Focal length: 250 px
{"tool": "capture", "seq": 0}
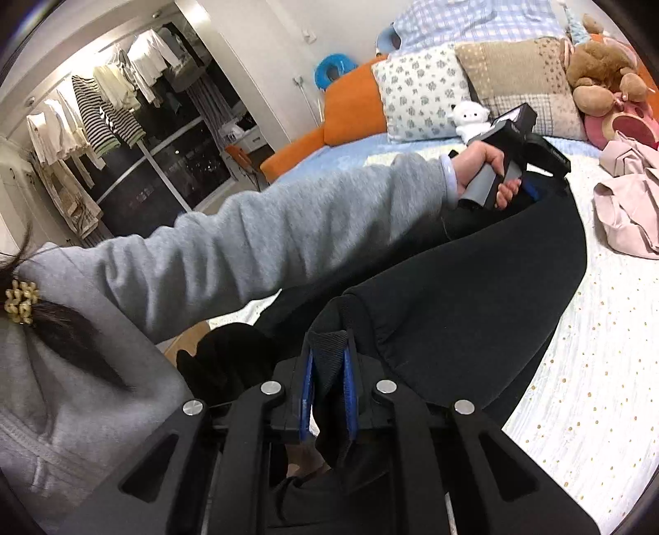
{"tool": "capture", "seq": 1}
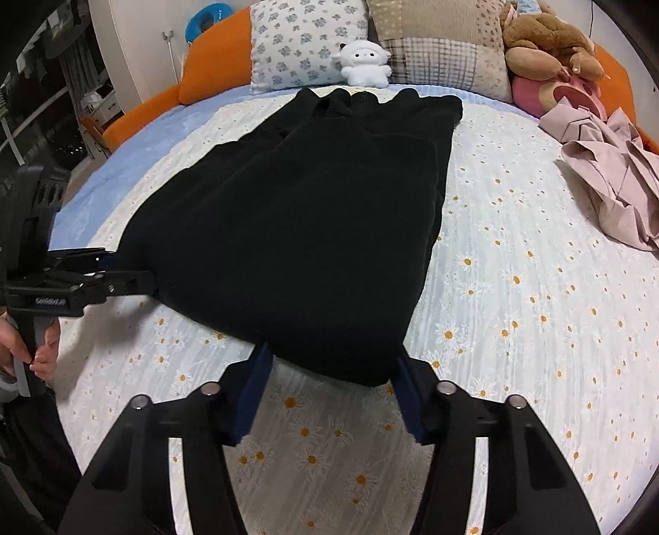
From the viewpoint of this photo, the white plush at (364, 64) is 0.50 m away.
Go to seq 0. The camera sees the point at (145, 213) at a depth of 2.22 m.
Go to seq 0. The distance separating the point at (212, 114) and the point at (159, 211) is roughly 1.29 m.
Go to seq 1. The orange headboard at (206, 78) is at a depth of 0.74 m.
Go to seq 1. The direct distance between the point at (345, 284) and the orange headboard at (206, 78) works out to 1.15 m.
